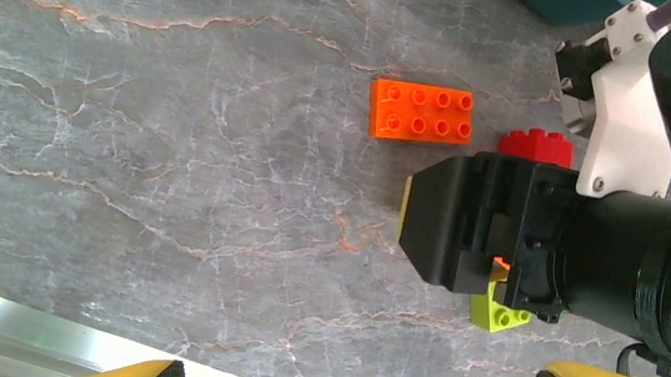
The lime green brick seen at <491, 316> is the target; the vertical direction the orange brick seen at <407, 110> needs to travel in the image is down.
To sit at the horizontal centre of the frame, the lime green brick seen at <491, 316> should move left.
